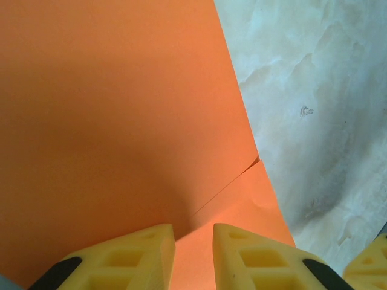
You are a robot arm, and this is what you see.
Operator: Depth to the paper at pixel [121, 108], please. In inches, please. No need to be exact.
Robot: 3
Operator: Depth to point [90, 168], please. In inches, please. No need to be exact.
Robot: 3
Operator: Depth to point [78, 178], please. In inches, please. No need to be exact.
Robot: 3
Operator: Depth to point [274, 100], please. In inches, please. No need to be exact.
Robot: 5
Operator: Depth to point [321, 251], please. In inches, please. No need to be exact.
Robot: 8
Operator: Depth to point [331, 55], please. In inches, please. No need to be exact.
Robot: 5
